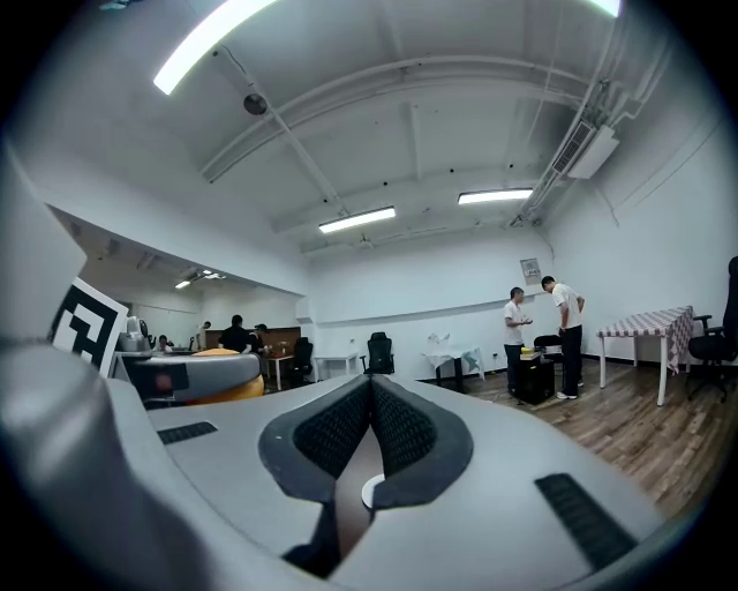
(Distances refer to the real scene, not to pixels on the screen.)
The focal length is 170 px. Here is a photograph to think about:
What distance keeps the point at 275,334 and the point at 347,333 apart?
2.294 metres

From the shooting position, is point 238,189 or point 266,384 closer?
point 238,189

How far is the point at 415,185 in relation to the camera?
2.862 metres

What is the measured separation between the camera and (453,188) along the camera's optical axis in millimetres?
2885

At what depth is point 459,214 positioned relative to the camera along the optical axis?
11.604 ft

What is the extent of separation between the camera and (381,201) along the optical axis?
325.4 cm

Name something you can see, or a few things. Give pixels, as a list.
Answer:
- plate (367, 492)

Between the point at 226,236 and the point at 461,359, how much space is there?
503.0 centimetres

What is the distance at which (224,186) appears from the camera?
225.9cm

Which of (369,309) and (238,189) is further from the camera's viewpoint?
(369,309)

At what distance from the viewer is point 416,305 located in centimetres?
386.8

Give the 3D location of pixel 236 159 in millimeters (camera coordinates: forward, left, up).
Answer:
(1816, 1926, 1887)

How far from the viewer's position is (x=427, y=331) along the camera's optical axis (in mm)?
3742

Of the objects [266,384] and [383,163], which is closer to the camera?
[383,163]

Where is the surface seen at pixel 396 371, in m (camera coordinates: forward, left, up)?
(3.749, -0.600, -1.851)

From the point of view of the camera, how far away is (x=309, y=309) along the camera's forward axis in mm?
4351

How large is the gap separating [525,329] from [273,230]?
19.596 ft

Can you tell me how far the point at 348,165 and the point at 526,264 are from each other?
14.100ft
